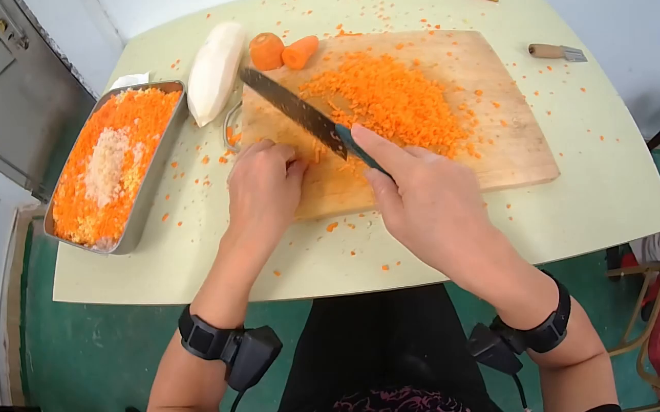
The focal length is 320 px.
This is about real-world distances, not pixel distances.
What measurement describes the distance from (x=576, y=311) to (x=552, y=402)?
0.096m

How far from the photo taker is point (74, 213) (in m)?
0.314

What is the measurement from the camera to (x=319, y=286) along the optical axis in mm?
304

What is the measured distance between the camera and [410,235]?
0.667 feet

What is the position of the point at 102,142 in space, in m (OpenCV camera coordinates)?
(-0.316, -0.094, 0.349)

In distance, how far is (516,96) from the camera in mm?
359

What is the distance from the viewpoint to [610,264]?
0.946m

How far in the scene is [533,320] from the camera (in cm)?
20.3

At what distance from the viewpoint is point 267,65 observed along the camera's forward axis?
1.300 ft

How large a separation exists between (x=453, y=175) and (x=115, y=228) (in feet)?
1.143

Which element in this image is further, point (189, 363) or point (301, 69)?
point (301, 69)

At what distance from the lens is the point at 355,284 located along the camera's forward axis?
0.997 ft

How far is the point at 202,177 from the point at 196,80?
134mm

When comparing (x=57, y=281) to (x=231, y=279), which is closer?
(x=231, y=279)

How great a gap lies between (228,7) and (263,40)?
0.283 meters

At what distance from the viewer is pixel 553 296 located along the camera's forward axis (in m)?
0.207

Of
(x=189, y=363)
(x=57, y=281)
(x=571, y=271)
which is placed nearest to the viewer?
(x=189, y=363)

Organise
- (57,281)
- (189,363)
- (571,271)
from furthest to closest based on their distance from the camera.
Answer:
(571,271), (57,281), (189,363)

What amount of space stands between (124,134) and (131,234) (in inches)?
6.07

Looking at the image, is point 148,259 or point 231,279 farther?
point 148,259

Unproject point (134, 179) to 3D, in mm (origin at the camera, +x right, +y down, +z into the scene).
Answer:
(-238, -35, 331)

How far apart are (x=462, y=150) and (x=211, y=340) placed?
32.5cm

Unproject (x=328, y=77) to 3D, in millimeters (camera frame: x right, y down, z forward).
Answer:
(-2, -168, 388)
